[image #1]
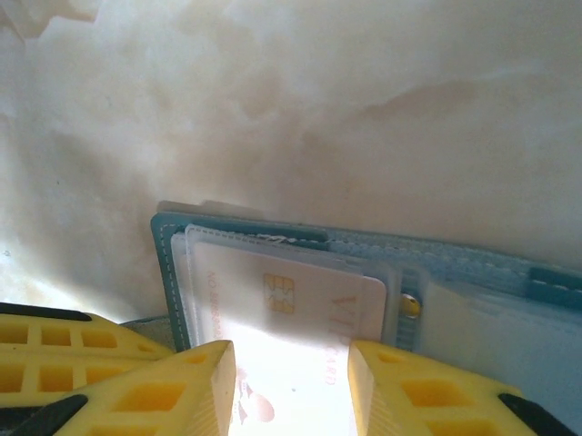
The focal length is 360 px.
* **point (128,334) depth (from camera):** 120 mm.
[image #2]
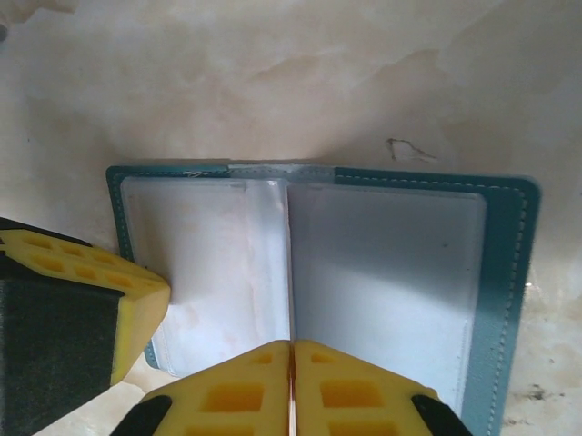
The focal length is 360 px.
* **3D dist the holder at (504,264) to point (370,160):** 56 mm.
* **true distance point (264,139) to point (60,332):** 90 mm.
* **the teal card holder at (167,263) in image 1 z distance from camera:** 116 mm.
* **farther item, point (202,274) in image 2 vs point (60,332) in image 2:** Point (202,274) in image 2.
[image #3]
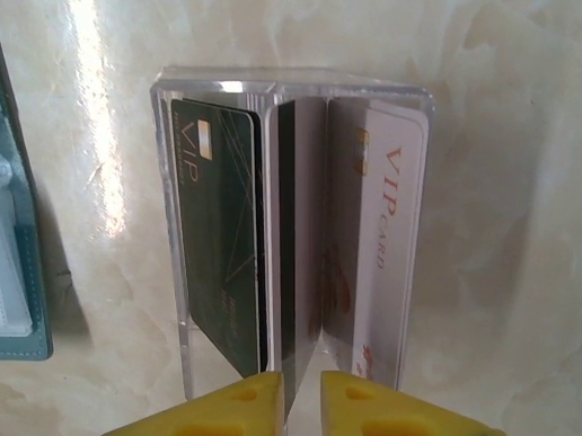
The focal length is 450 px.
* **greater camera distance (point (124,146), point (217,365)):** Point (217,365).
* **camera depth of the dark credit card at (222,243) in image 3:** 139 mm.
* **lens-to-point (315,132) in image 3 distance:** 121 mm.
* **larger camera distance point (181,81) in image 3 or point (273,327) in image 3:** Point (181,81) in image 3.
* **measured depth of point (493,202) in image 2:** 113 mm.
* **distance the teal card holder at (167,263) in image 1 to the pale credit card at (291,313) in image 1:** 46 mm.
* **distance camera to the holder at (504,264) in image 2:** 118 mm.
